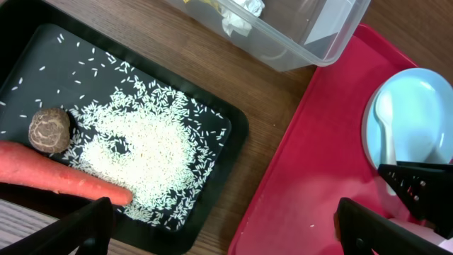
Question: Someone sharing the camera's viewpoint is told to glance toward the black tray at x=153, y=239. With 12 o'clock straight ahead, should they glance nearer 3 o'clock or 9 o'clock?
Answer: 9 o'clock

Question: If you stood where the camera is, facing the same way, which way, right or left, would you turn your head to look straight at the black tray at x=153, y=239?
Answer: left

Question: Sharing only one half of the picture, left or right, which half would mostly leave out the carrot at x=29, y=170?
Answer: right

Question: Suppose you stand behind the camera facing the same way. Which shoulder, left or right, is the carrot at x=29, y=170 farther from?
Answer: right

